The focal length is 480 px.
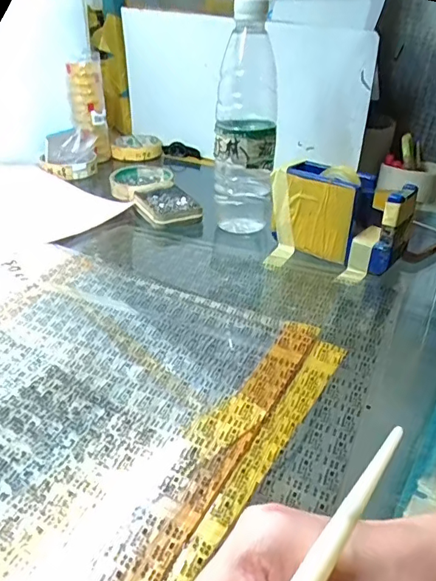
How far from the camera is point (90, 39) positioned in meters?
0.800

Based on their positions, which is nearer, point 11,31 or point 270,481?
point 270,481

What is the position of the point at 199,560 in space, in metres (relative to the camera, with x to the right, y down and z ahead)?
(-0.009, 0.126, 0.225)

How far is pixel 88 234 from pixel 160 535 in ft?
1.230

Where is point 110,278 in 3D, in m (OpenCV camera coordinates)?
(-0.099, -0.011, 0.441)

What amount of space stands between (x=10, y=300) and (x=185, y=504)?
0.815 ft

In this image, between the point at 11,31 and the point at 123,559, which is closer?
the point at 123,559

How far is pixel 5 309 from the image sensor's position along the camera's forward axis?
39.7 centimetres

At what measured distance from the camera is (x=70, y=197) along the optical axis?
0.630 m

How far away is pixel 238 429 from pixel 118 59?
2.431 ft

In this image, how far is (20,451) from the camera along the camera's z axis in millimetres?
272

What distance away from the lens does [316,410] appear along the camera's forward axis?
304 millimetres

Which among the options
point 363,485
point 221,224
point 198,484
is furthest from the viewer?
point 221,224

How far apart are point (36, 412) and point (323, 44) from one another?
57.6cm

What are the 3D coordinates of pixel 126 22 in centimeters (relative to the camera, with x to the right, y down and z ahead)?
(-14.7, -43.0, 76.9)

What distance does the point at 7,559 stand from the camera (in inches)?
8.67

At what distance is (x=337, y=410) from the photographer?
1.004 feet

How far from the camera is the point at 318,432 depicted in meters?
0.291

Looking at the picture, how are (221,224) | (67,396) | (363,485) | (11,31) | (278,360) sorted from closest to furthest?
(363,485) < (67,396) < (278,360) < (221,224) < (11,31)

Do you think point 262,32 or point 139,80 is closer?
point 262,32

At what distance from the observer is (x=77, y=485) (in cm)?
25.2

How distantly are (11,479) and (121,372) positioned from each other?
95mm

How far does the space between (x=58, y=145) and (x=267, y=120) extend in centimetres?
35.4
